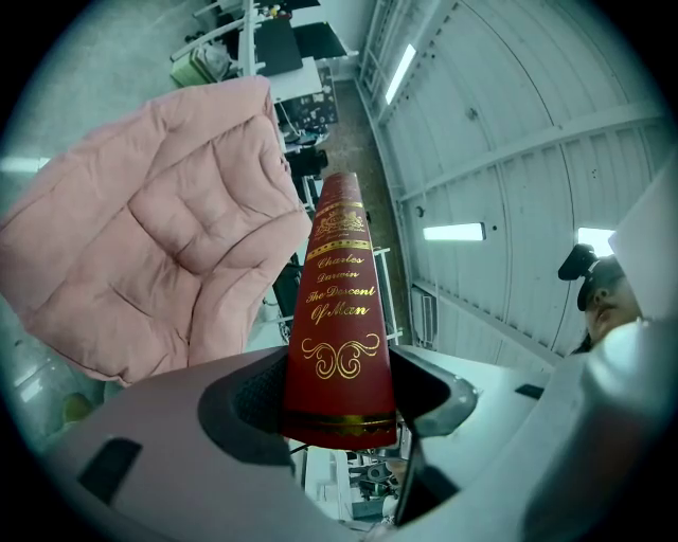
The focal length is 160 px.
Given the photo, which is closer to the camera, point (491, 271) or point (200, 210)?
point (200, 210)

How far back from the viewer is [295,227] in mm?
647

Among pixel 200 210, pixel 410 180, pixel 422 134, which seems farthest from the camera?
pixel 410 180

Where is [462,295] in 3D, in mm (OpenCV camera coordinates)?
(2088, 491, 2371)

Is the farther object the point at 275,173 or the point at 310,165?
the point at 310,165

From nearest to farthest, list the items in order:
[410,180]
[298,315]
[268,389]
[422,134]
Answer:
[268,389], [298,315], [422,134], [410,180]

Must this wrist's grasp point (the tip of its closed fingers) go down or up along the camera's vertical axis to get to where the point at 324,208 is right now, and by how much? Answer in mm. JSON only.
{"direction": "up", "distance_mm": 110}

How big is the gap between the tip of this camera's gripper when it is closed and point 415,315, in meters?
4.300

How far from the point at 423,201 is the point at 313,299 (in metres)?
3.390

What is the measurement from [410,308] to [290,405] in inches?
172.06

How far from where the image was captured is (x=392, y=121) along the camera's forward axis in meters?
2.790

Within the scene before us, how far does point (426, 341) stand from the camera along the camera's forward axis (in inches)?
137.98

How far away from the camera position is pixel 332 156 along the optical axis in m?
3.113

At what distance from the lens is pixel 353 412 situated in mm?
65

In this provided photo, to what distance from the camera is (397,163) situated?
129.42 inches

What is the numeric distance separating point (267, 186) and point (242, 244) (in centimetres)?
22.7

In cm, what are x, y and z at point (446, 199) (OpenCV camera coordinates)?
(169.8, -110.3, 221.4)

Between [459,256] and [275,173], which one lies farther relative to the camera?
[459,256]

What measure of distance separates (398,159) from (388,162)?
0.264m

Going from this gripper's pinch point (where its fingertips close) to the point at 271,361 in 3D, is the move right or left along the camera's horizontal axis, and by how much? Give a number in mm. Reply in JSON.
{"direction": "left", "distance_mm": 48}

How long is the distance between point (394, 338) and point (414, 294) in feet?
3.729

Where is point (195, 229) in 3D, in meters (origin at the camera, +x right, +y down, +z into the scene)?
(-0.479, -0.126, 0.413)

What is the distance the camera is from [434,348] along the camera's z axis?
332.6 centimetres

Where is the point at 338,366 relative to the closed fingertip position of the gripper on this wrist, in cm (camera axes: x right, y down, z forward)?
(-1.0, 0.1, -3.1)

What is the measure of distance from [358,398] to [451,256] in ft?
10.090

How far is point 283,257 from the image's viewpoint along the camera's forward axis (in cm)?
61.2

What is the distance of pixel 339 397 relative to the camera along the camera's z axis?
7.0cm
